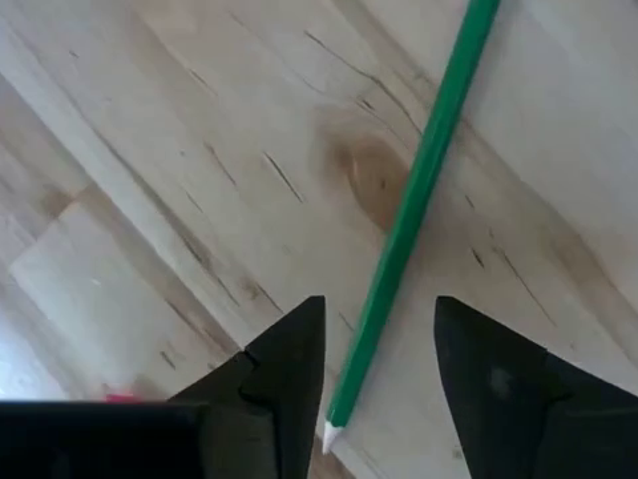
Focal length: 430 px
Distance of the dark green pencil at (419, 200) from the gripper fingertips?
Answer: Something like 35 millimeters.
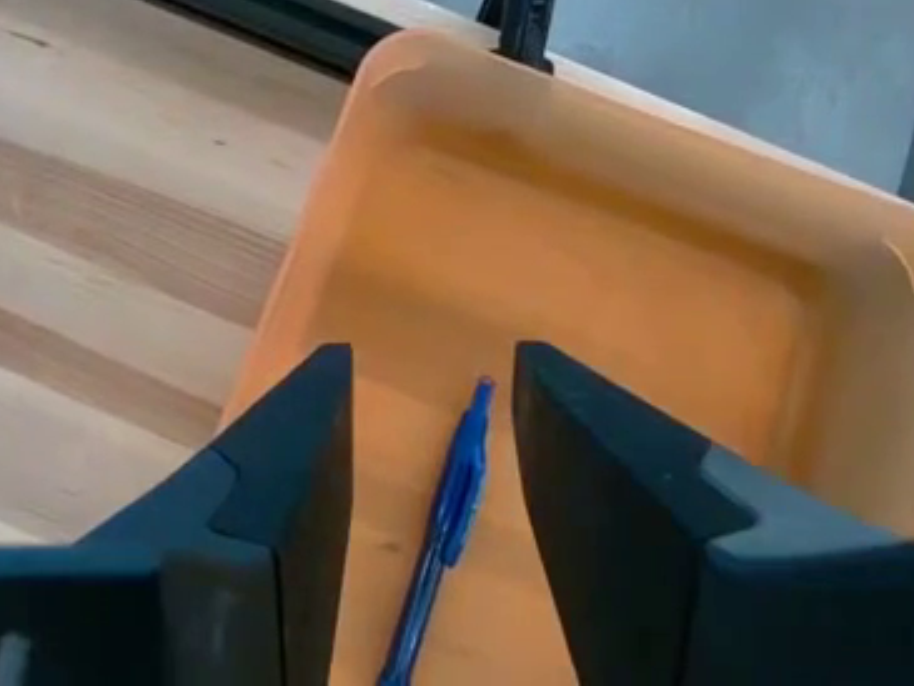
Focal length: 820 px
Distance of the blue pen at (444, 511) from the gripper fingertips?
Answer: Something like 173 millimeters.
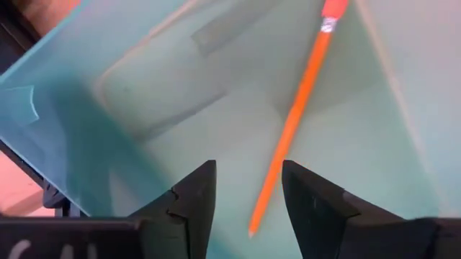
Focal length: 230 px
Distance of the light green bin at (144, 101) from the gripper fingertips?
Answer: Something like 102 millimeters.
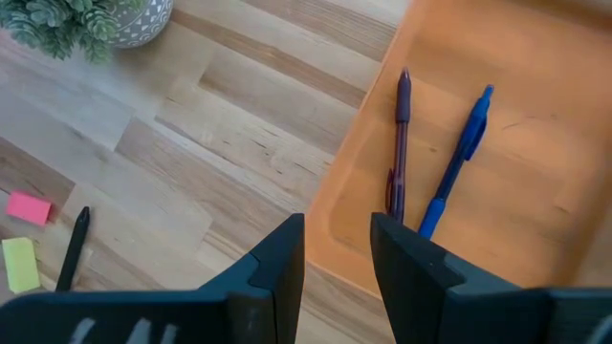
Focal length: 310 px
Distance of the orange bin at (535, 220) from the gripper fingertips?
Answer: Something like 206 millimeters.
